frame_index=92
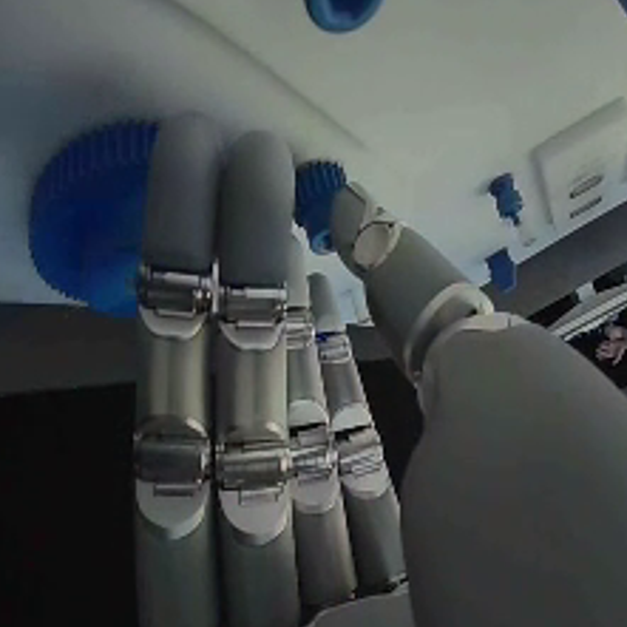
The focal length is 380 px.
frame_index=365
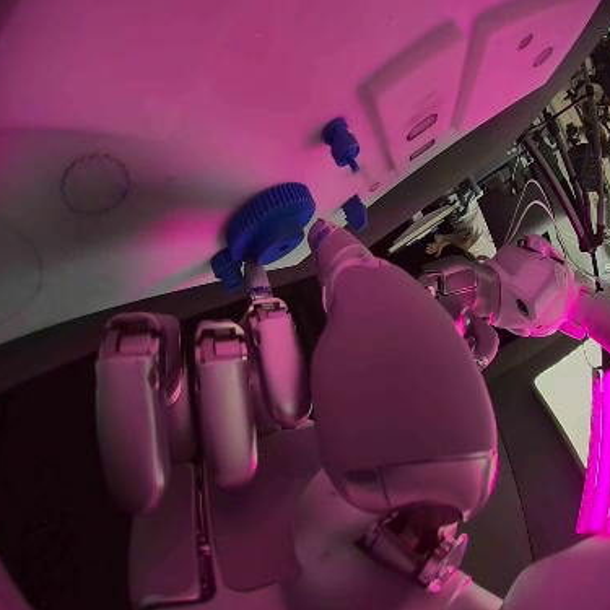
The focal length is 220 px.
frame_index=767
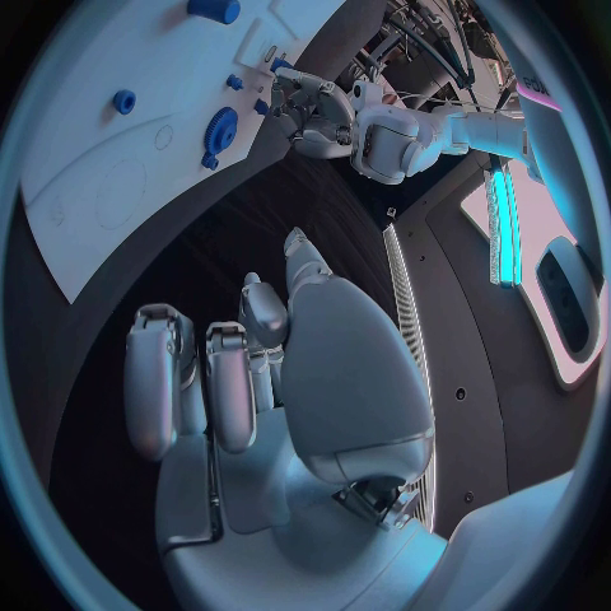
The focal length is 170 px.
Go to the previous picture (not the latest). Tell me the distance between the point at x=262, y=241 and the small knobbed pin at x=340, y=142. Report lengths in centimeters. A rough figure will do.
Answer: 7 cm.
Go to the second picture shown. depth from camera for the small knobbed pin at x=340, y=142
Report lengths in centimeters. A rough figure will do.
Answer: 9 cm.
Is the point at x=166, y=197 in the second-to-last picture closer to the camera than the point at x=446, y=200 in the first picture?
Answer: Yes.
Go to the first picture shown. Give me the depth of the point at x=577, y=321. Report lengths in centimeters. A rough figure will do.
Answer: 131 cm.
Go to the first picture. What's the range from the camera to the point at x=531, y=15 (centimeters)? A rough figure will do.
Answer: 9 cm.
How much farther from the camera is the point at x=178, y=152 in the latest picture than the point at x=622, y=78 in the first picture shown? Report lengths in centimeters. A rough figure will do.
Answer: 3 cm.
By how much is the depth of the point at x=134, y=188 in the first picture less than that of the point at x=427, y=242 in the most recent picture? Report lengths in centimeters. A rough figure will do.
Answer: 161 cm.
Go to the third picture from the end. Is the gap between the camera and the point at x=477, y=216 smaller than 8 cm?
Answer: No.
